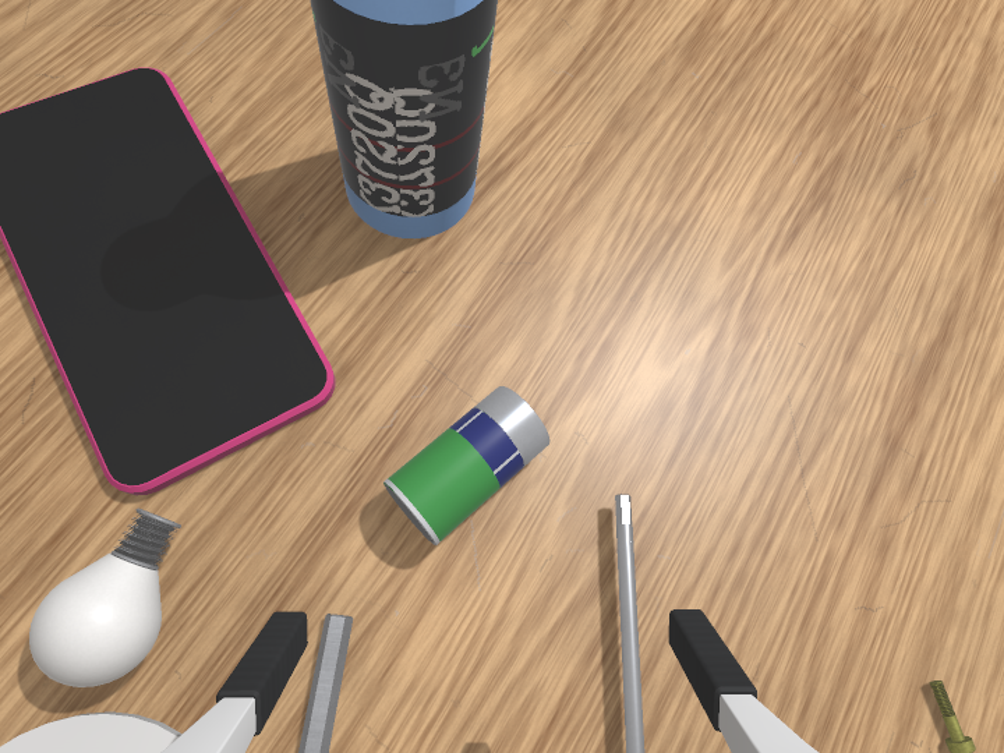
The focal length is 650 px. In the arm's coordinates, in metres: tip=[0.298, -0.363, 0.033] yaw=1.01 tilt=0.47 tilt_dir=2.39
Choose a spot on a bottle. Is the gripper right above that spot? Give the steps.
Bottle: at (407, 105)
Spot straight below the gripper: (466, 621)
Error right in the image ≈ -0.023 m
Error up in the image ≈ 0.139 m
Image right, in the arm's axes = (cos(yaw), sin(yaw)) = (cos(1.01), sin(1.01)) = (0.532, 0.847)
Image up, in the arm's axes = (-sin(yaw), cos(yaw)) = (-0.847, 0.532)
Move = error right × image right + error up × image up = -0.023 × (0.532, 0.847) + 0.139 × (-0.847, 0.532) = (-0.130, 0.054) m
Goal = tip + move = (0.298, -0.363) + (-0.130, 0.054) = (0.168, -0.309) m
Distance to move = √((-0.130)² + 0.054²) = 0.141 m
Lined up (within 0.02 m)? 0.141 ≥ 0.02, so no
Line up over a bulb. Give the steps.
Bulb: at (105, 611)
Spot straight below the gripper: (466, 621)
Error right in the image ≈ -0.097 m
Error up in the image ≈ 0.004 m
Image right, in the arm's axes = (cos(yaw), sin(yaw)) = (cos(1.01), sin(1.01)) = (0.532, 0.847)
Image up, in the arm's axes = (-sin(yaw), cos(yaw)) = (-0.847, 0.532)
Move = error right × image right + error up × image up = -0.097 × (0.532, 0.847) + 0.004 × (-0.847, 0.532) = (-0.055, -0.080) m
Goal = tip + move = (0.298, -0.363) + (-0.055, -0.080) = (0.243, -0.443) m
Distance to move = √((-0.055)² + (-0.080)²) = 0.097 m
Lined up before moving (within 0.02 m)? 0.097 ≥ 0.02, so no
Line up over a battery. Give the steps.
Battery: at (467, 463)
Spot straight below the gripper: (466, 621)
Error right in the image ≈ -0.001 m
Error up in the image ≈ 0.045 m
Image right, in the arm's axes = (cos(yaw), sin(yaw)) = (cos(1.01), sin(1.01)) = (0.532, 0.847)
Image up, in the arm's axes = (-sin(yaw), cos(yaw)) = (-0.847, 0.532)
Move = error right × image right + error up × image up = -0.001 × (0.532, 0.847) + 0.045 × (-0.847, 0.532) = (-0.039, 0.023) m
Goal = tip + move = (0.298, -0.363) + (-0.039, 0.023) = (0.259, -0.340) m
Distance to move = √((-0.039)² + 0.023²) = 0.045 m
Lined up before moving (within 0.02 m)? 0.045 ≥ 0.02, so no
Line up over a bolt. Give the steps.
Bolt: at (951, 721)
Spot straight below the gripper: (466, 621)
Error right in the image ≈ 0.157 m
Error up in the image ≈ -0.031 m
Image right, in the arm's axes = (cos(yaw), sin(yaw)) = (cos(1.01), sin(1.01)) = (0.532, 0.847)
Image up, in the arm's axes = (-sin(yaw), cos(yaw)) = (-0.847, 0.532)
Move = error right × image right + error up × image up = 0.157 × (0.532, 0.847) + (-0.031) × (-0.847, 0.532) = (0.110, 0.116) m
Goal = tip + move = (0.298, -0.363) + (0.110, 0.116) = (0.408, -0.247) m
Distance to move = √(0.110² + 0.116²) = 0.160 m
Lined up before moving (within 0.02 m)? 0.160 ≥ 0.02, so no
